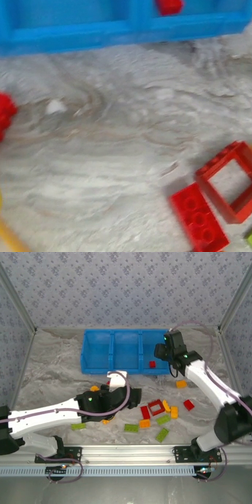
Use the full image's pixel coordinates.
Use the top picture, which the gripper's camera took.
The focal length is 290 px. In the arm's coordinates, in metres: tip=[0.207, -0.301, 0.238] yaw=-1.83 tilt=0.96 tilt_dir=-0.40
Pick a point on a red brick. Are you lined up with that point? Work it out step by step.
Red brick: at (199, 218)
Going straight down, the gripper lands at: (99, 223)
Offset right in the picture ≈ 0.097 m
Offset up in the picture ≈ 0.003 m
Picture right, in the arm's axes = (cos(yaw), sin(yaw)) = (cos(-1.83), sin(-1.83)) = (-0.256, -0.967)
Picture up, in the arm's axes = (-sin(yaw), cos(yaw)) = (0.967, -0.256)
Move = offset right × picture right + offset up × picture up = 0.097 × (-0.256, -0.967) + 0.003 × (0.967, -0.256) = (-0.022, -0.095) m
New position = tip + move = (0.207, -0.301) + (-0.022, -0.095) = (0.185, -0.396) m
Length of the move = √((-0.022)² + (-0.095)²) = 0.098 m
Lined up (within 0.02 m)? 0.098 ≥ 0.02, so no
